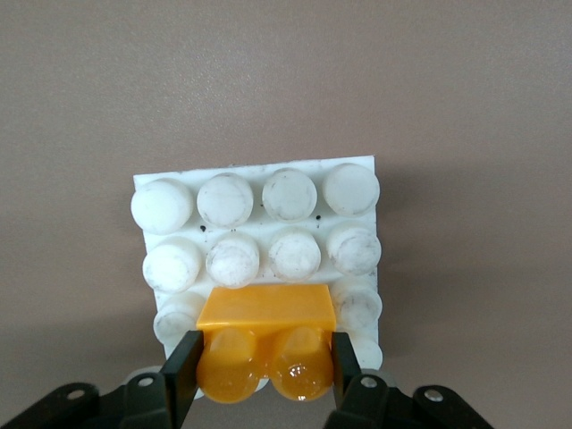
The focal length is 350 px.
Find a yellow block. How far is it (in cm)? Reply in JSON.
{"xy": [271, 331], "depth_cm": 15.1}
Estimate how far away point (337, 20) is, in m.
0.176
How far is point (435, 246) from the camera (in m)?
0.206
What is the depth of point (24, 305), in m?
0.200
